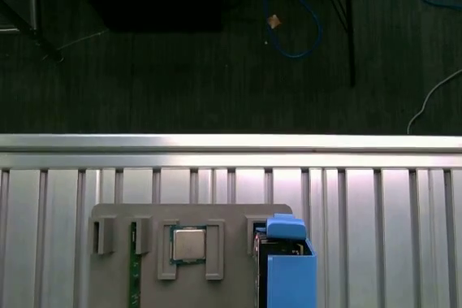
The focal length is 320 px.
I'd like the distance from the camera to the green memory stick. Use m.
Answer:
0.305 metres
I'd like the distance from the camera to the blue carrier. Use m.
Answer:
0.125 metres
I'd like the distance from the camera to the processor chip. Use m.
Answer:
0.319 metres
Grasp planning: width of the processor chip, in m?
Answer:
0.031 metres
